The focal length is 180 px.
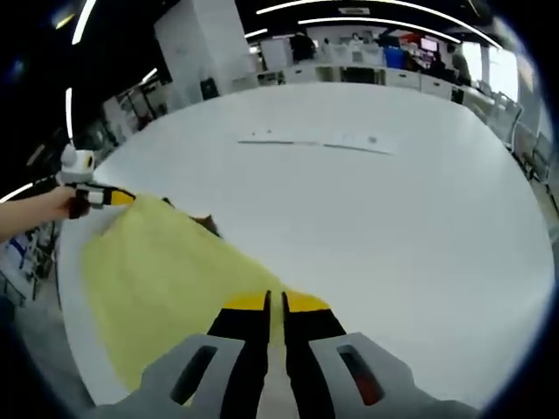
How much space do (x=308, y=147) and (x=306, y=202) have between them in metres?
0.125

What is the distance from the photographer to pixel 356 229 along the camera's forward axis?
6.68 inches

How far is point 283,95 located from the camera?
0.592 m

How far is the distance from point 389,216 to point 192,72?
318.6cm

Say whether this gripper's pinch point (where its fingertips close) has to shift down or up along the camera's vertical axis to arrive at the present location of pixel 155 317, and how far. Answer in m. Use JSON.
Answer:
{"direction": "down", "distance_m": 0.051}

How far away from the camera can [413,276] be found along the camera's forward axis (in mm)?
121

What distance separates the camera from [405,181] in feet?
0.639

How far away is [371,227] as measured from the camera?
166 millimetres

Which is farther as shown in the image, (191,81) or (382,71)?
(191,81)

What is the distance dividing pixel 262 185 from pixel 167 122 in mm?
1075

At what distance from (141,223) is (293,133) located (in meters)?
0.315

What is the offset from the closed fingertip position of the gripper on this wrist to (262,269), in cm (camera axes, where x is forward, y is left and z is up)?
(2.9, 2.3, 0.4)

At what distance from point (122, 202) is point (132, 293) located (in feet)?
0.664

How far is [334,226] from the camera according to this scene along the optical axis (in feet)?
0.584

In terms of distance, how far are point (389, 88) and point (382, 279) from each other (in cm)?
76.7

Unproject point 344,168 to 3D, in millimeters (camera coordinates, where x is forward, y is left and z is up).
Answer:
(236, -93, 57)

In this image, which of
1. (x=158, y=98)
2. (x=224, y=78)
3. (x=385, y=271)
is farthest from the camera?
(x=158, y=98)

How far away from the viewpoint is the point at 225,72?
2.112 m

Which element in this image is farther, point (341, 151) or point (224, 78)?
point (224, 78)

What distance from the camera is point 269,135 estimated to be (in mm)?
351

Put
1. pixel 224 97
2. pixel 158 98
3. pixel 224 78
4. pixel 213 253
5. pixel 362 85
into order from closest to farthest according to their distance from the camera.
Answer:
pixel 213 253 < pixel 362 85 < pixel 224 97 < pixel 224 78 < pixel 158 98

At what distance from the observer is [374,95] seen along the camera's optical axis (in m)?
0.458

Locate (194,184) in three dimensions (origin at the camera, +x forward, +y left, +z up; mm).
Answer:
(293, 140, 44)

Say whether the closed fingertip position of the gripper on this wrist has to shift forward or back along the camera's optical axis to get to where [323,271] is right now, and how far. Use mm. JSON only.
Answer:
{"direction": "forward", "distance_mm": 22}

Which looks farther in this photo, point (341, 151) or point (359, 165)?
point (341, 151)

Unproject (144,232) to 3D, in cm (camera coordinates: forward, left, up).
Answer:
(22.5, 19.6, -3.3)

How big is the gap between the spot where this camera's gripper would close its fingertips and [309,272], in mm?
30
